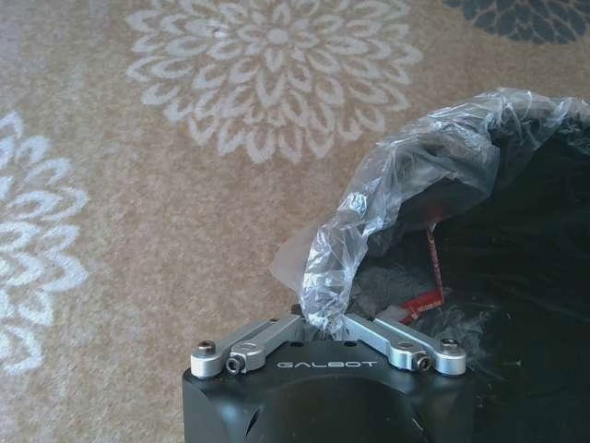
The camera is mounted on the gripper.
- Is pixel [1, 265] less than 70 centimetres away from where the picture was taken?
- Yes.
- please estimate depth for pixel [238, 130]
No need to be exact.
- Roughly 50 centimetres.
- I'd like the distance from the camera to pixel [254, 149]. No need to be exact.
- Roughly 49 centimetres.
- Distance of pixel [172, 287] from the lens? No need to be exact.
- Roughly 43 centimetres.
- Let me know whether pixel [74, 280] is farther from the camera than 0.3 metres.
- Yes.
